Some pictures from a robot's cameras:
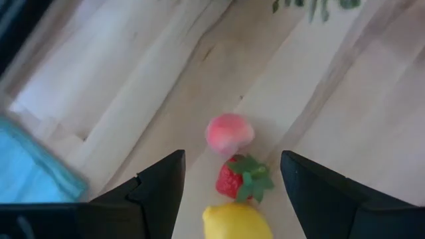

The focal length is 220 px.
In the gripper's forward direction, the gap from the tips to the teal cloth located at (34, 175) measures 0.06 meters.
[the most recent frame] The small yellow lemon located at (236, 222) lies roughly 0.06 meters from the fingertips.
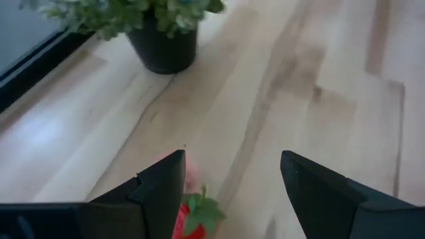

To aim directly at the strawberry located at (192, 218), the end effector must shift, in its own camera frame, down.
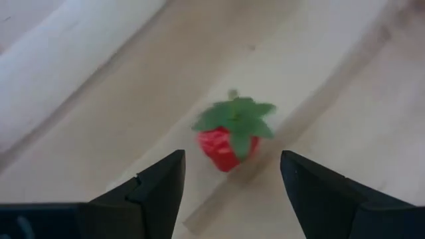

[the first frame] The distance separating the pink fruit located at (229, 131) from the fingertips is 0.05 meters.
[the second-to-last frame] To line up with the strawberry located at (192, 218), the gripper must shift left.
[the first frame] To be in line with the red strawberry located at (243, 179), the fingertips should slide 0.01 meters right.
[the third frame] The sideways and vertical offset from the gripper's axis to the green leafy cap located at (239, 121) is 0.00 meters right and 0.02 meters up.
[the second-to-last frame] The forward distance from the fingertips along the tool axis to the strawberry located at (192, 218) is 0.03 meters.
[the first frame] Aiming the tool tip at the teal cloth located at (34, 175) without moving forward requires 0.17 meters left and 0.05 meters down.
